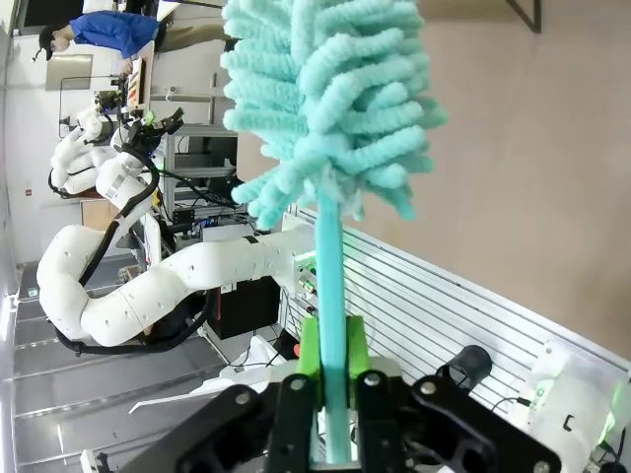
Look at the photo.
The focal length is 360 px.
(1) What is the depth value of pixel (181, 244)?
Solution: Pixel (181, 244) sits about 245 cm away.
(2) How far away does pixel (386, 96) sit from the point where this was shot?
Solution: I'd estimate 10 cm.
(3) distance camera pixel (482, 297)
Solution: 64 cm, roughly.
